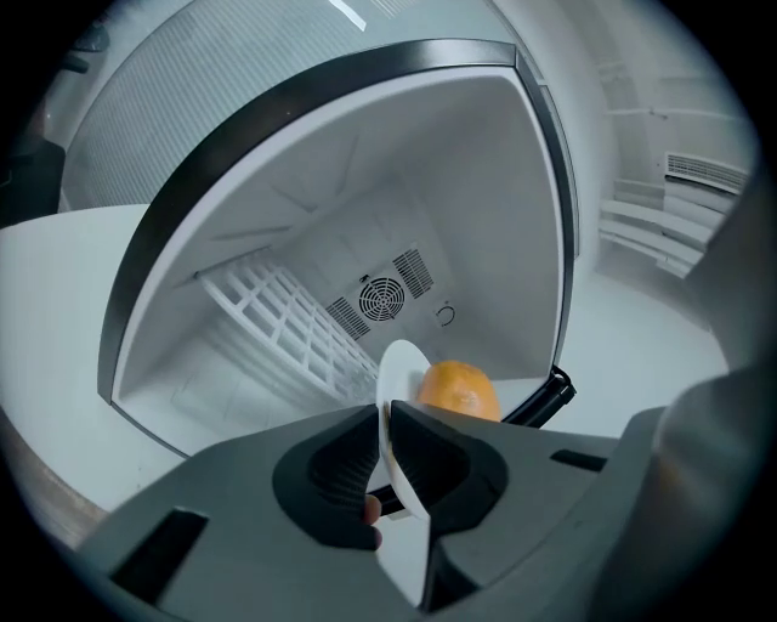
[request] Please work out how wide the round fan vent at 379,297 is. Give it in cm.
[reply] about 7.5 cm
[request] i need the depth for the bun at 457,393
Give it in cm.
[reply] about 12.6 cm
